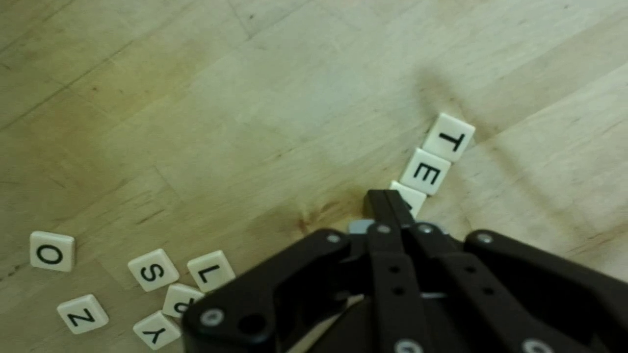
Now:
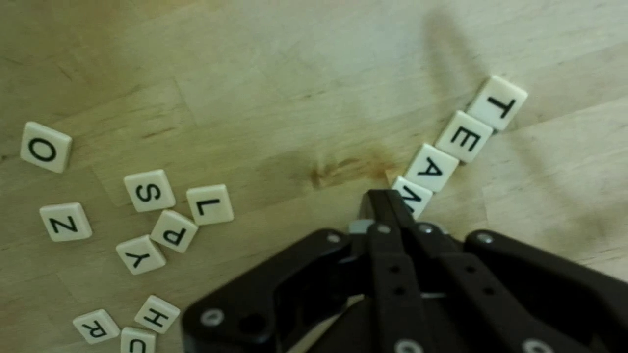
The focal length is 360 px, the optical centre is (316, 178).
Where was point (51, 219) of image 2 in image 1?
[69, 315]
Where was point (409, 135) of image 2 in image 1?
[380, 170]
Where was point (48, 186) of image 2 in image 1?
[61, 285]
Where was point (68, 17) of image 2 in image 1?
[51, 135]
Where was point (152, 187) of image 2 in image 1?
[155, 267]
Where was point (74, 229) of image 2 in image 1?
[92, 319]
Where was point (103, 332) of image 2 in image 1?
out of view
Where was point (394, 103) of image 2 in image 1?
[358, 145]
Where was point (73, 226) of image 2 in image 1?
[90, 316]
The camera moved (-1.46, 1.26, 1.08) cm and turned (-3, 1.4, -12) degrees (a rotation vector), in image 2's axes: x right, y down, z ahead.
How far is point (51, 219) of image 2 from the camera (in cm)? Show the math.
Same point in image 1: (69, 315)
Lens distortion: small
With the camera's turn undone = (69, 315) rotated by (3, -1.4, 12) degrees = (38, 241)
Parallax in y = 241 − 219 = 22 px
Pixels from centre = 241 − 178 = 63 px
Depth = (focal length × move down − pixels from centre × move ahead) ÷ parallax = (360 × 1.26 − 63 × 1.08) ÷ 22 = (453.6 − 68.04) ÷ 22 = 385.56 ÷ 22 = 17.5 cm
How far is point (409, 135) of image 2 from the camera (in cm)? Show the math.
Same point in image 1: (380, 170)
Lens distortion: small
With the camera's turn undone = (380, 170) rotated by (3, -1.4, 12) degrees = (373, 164)
Parallax in x = 373 − 409 = -36 px
Pixels from centre = 373 − 316 = 57 px
Depth = (focal length × move right − pixels from centre × move ahead) ÷ parallax = (360 × (-1.46) − 57 × 1.08) ÷ (-36) = (-525.6 − 61.56) ÷ (-36) = -587.16 ÷ (-36) = 16.3 cm
